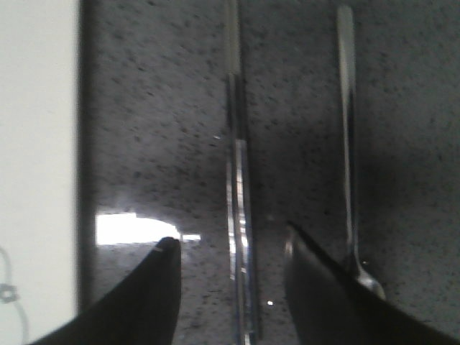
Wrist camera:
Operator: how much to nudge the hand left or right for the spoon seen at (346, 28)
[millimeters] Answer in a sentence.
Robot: The TCP must translate sideways to align with the spoon seen at (346, 28), by 57mm right.
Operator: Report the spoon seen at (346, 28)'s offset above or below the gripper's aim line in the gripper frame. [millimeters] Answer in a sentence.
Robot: The gripper's vertical error to the spoon seen at (346, 28), expressed in its own frame, is 72mm up.
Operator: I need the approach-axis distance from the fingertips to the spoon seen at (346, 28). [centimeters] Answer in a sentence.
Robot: The forward offset of the spoon seen at (346, 28) from the gripper's fingertips along the gripper's axis is 10.0cm.
